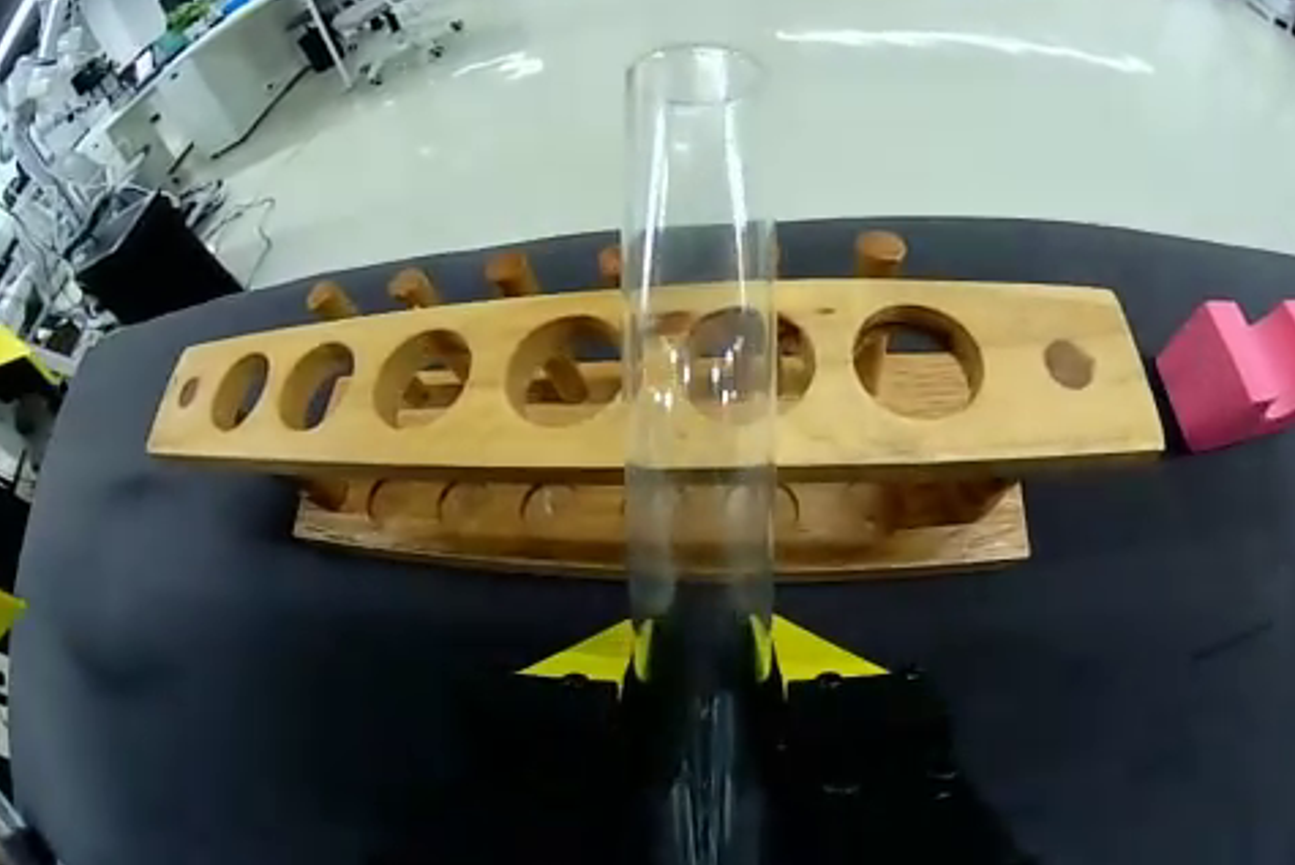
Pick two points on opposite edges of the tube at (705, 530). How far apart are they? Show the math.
Physical size: about 2.1 cm
Opposite edges: (628, 530), (770, 530)
Size in the image = 770 - 628 = 142 px
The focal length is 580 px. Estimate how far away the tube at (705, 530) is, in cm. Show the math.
Depth = focal length * physical size / size in the image = 580 * 2.1 / 142 = 8.6 cm
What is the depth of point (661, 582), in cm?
8.4
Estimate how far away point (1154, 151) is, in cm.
147.1
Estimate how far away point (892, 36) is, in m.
1.827
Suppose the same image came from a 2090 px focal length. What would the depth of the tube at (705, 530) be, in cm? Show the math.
Depth = focal length * physical size / size in the image = 2090 * 2.1 / 142 = 30.9 cm
